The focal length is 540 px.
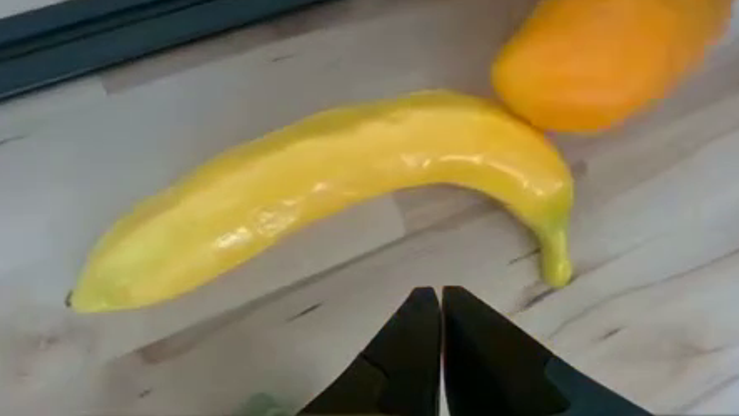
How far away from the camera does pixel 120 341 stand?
7.86 inches

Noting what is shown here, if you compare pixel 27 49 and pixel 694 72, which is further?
pixel 694 72

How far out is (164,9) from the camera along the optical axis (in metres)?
0.181

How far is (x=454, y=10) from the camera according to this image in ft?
0.722

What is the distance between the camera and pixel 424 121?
0.608 feet

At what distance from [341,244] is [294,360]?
0.050 meters

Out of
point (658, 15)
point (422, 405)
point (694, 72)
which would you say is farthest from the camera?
point (694, 72)

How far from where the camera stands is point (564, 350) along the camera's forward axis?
0.253 metres

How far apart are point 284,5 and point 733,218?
0.246 meters

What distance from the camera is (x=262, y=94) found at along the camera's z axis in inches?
8.04

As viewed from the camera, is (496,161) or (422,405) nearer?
(422,405)

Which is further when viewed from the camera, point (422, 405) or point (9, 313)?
point (9, 313)

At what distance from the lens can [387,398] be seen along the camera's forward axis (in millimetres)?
62

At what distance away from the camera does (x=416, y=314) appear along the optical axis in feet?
0.295

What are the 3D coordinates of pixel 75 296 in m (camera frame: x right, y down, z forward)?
(-0.098, 0.029, 0.182)

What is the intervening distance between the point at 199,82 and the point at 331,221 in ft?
0.232

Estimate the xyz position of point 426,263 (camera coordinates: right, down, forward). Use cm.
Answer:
(2.4, 2.3, 22.9)

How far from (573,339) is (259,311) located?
0.485 ft

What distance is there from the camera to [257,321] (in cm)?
21.2

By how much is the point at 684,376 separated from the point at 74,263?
0.953 feet

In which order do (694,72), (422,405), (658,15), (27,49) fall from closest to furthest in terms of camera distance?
(422,405) → (27,49) → (658,15) → (694,72)

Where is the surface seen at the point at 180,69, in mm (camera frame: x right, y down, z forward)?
(-67, -49, 196)

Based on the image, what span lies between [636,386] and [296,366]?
0.572ft
